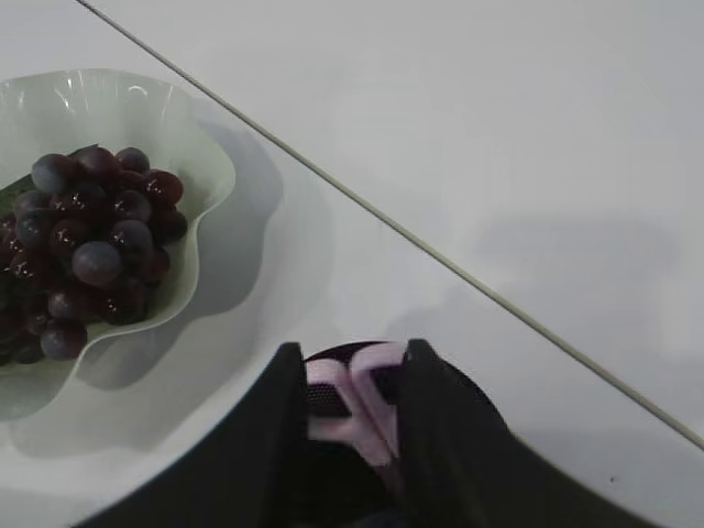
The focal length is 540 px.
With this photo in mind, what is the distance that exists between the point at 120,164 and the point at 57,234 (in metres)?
0.054

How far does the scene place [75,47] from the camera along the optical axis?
45.3cm

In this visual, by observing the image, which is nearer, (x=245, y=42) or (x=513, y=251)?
(x=513, y=251)

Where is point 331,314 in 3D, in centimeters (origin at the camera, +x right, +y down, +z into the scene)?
(-1.2, 3.9, 29.3)

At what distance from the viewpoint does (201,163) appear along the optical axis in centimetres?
31.8

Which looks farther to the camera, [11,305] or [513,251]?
[513,251]

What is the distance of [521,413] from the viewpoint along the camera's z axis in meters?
0.252

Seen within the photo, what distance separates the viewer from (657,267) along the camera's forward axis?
0.280 m

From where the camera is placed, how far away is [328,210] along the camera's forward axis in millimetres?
330

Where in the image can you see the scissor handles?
[358, 389]

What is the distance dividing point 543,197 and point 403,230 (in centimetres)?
8.3

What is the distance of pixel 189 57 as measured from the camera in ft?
1.400

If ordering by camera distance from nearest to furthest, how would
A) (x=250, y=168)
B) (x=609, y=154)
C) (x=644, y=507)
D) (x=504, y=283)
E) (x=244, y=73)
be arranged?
(x=644, y=507) → (x=504, y=283) → (x=609, y=154) → (x=250, y=168) → (x=244, y=73)

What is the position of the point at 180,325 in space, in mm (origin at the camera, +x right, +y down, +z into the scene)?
(-97, 46, 302)

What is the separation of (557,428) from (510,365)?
0.111 feet

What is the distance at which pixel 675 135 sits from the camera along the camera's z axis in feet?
1.056

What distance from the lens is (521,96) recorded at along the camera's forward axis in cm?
35.6
